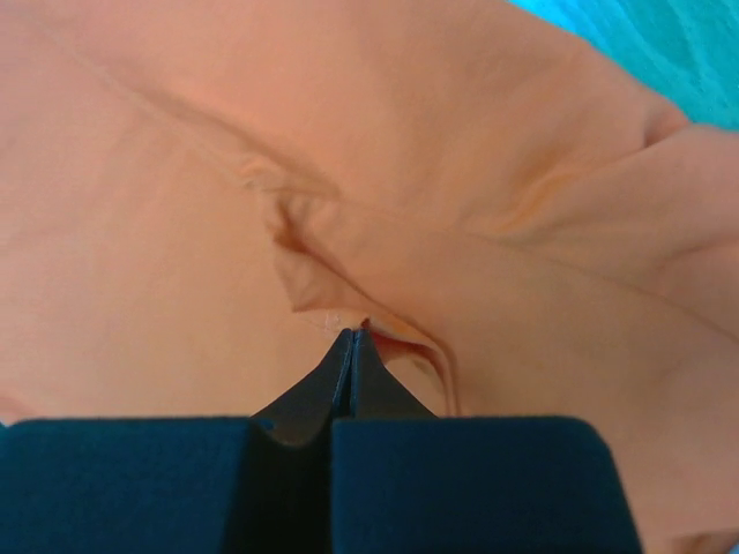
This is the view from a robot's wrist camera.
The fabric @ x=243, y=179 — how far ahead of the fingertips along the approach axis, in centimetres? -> 7.0
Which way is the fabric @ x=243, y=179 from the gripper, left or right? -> left
